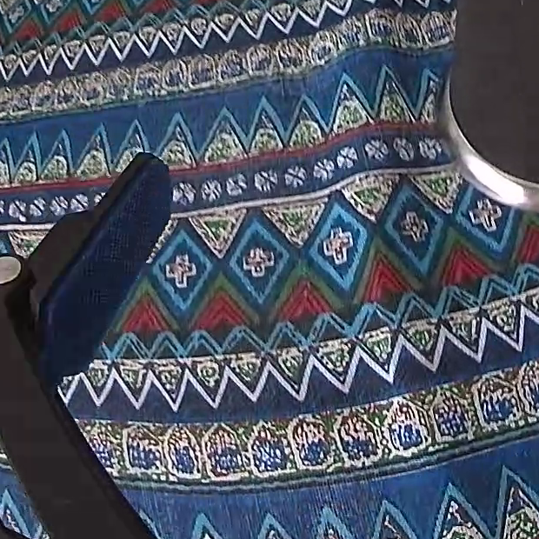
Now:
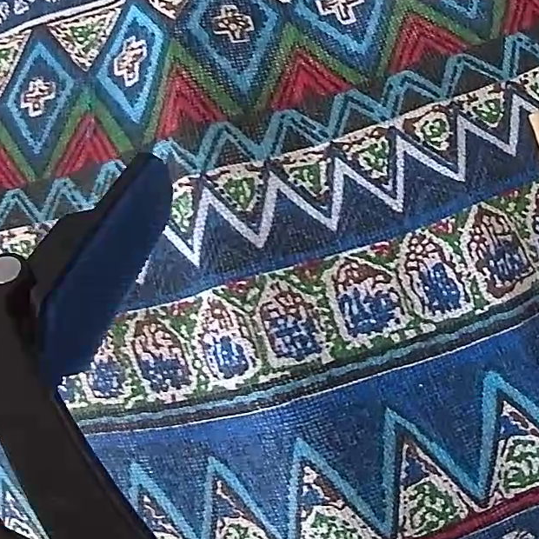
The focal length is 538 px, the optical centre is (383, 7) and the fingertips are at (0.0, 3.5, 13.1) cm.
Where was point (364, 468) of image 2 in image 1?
[487, 502]
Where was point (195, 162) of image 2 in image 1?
[393, 318]
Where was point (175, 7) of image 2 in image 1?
[374, 213]
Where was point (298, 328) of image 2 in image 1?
[455, 418]
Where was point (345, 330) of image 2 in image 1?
[482, 420]
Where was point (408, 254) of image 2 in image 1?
[523, 376]
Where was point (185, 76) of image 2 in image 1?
[385, 261]
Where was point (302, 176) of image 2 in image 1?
[461, 329]
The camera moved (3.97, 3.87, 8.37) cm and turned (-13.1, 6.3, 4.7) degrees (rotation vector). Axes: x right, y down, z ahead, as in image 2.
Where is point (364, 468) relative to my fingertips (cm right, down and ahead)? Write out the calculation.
Same point in image 1: (487, 502)
Lens distortion: too large to triangulate
Estimated depth ≈ 9.2 cm
Right of the camera ≈ -0.5 cm
Down from the camera ≈ 10.9 cm
Offset = (right, down, depth) − fingertips = (-0.5, 10.9, 9.2) − (0.0, 3.5, 13.1) = (-0.5, 7.4, -3.9) cm
Between the fingers? no
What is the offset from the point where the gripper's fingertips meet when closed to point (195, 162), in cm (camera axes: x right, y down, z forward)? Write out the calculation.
Same point in image 1: (393, 318)
Lens distortion: too large to triangulate
Estimated depth ≈ 13.3 cm
Right of the camera ≈ -5.0 cm
Down from the camera ≈ 4.1 cm
Offset = (right, down, depth) − fingertips = (-5.0, 4.1, 13.3) − (0.0, 3.5, 13.1) = (-5.0, 0.6, 0.2) cm
Between the fingers? maybe
